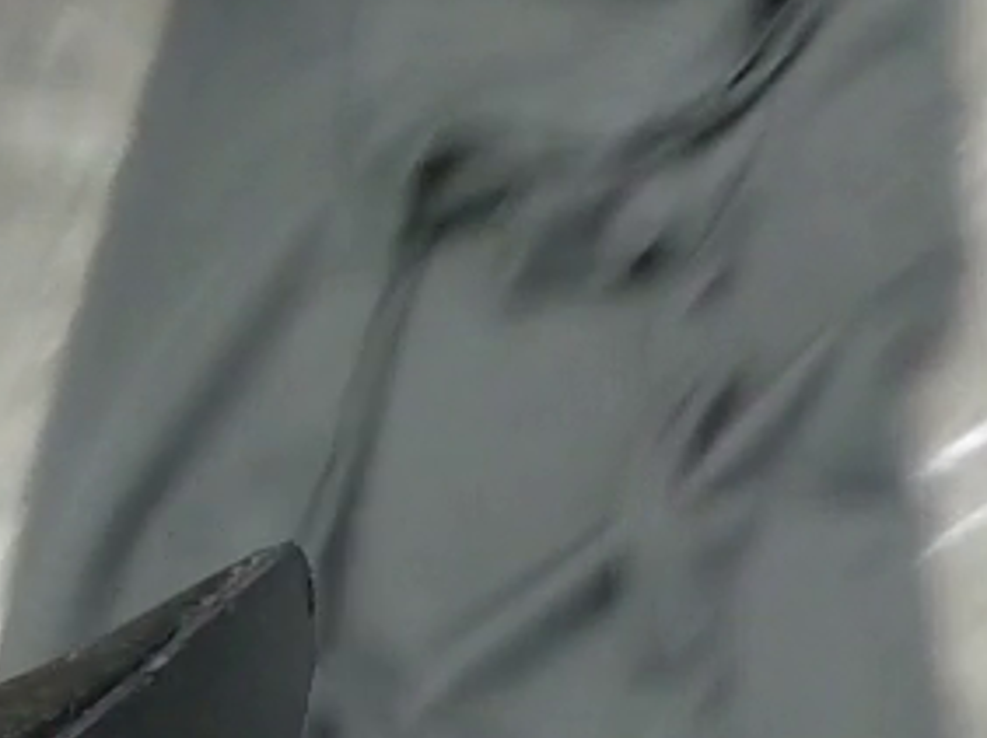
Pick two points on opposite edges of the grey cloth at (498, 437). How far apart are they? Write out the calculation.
Real size ≈ 23.8 cm
Edges: (46, 440), (900, 435)
Size in the image = √((900 - 46)² + (440 - 435)²) = 854 px
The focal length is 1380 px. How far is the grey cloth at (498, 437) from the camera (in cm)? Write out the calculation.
Depth = focal length × real size / size in the image = 1380 × 23.8 / 854 = 38.5 cm
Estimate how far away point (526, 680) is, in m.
0.364
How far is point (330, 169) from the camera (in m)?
0.407
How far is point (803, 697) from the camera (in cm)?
36.4
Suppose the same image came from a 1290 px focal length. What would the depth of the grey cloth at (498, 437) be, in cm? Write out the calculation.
Depth = focal length × real size / size in the image = 1290 × 23.8 / 854 = 36.0 cm
